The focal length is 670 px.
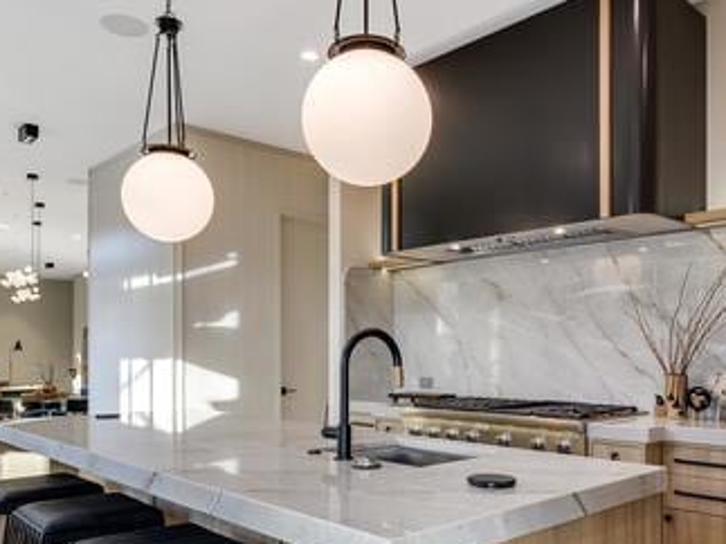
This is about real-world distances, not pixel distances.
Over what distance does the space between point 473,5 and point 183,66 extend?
5.71 ft

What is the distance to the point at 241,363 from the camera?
5191 millimetres

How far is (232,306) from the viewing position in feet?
17.0

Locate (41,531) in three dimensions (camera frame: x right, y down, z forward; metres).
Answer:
(-1.00, 0.82, 2.09)

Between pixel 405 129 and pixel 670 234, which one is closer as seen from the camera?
pixel 405 129

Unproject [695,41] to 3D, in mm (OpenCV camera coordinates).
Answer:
(1553, -1052, 3193)

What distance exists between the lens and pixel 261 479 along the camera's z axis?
1.53 metres

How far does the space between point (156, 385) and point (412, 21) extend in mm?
3131

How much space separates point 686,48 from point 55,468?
3808 mm

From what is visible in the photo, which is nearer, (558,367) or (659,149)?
(659,149)

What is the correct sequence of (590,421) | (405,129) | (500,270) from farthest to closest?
(500,270), (590,421), (405,129)

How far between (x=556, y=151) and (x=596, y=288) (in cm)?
82

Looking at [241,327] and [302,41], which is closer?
[302,41]

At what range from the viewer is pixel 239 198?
535cm

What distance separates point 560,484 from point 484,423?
1822 mm

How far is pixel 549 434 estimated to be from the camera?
2871 mm

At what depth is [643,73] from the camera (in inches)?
114

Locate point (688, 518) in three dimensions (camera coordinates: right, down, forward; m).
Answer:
(1.32, 1.00, 2.54)

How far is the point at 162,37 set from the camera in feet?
12.5

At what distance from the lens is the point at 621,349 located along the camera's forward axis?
3.38 meters

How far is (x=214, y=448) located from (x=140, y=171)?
1.22 m

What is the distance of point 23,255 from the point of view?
1129 centimetres

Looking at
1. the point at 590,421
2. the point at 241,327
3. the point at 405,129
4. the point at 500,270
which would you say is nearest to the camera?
the point at 405,129
